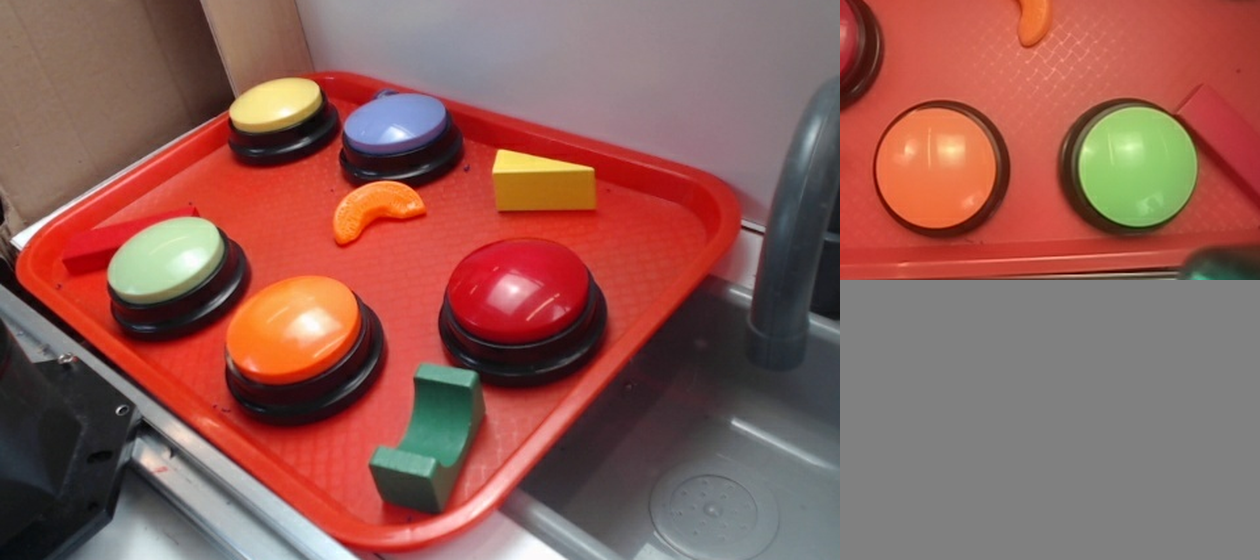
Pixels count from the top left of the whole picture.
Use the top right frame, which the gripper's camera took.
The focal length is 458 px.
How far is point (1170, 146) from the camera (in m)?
0.267
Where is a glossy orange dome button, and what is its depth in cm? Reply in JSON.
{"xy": [940, 166], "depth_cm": 26.5}
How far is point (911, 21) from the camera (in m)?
0.306
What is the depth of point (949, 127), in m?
0.267
